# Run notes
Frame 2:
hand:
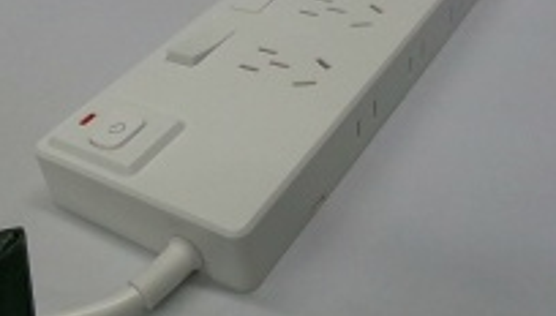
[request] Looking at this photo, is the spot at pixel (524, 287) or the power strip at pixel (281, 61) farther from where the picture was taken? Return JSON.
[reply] {"answer": "power strip at pixel (281, 61)"}
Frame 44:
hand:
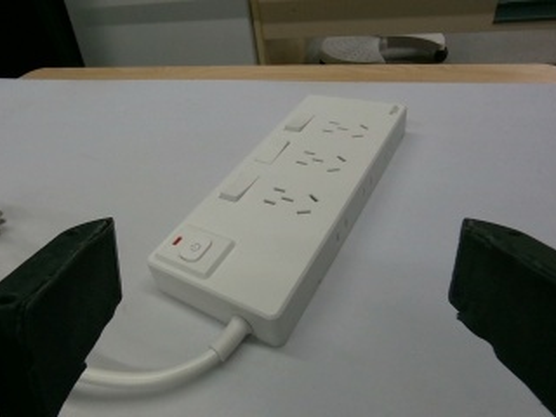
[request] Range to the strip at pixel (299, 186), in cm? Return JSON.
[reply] {"answer_cm": 24.2}
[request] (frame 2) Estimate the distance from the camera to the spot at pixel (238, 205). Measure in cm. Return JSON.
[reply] {"answer_cm": 16.6}
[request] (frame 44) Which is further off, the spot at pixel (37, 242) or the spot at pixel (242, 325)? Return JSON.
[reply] {"answer": "spot at pixel (37, 242)"}
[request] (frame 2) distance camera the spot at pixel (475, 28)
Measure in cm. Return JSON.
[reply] {"answer_cm": 27.7}
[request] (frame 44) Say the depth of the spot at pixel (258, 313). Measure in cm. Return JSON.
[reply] {"answer_cm": 17.6}
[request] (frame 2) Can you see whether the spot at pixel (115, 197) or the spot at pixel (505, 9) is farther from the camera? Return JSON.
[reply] {"answer": "spot at pixel (505, 9)"}
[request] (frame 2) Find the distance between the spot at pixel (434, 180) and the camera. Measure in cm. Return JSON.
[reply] {"answer_cm": 20.3}
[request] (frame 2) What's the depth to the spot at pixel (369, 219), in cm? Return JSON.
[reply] {"answer_cm": 19.2}
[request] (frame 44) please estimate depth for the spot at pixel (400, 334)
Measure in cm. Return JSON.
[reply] {"answer_cm": 18.7}
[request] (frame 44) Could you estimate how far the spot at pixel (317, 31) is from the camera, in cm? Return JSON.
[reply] {"answer_cm": 143.4}
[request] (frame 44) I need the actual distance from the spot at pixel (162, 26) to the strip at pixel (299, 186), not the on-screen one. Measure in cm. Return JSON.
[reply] {"answer_cm": 152.5}
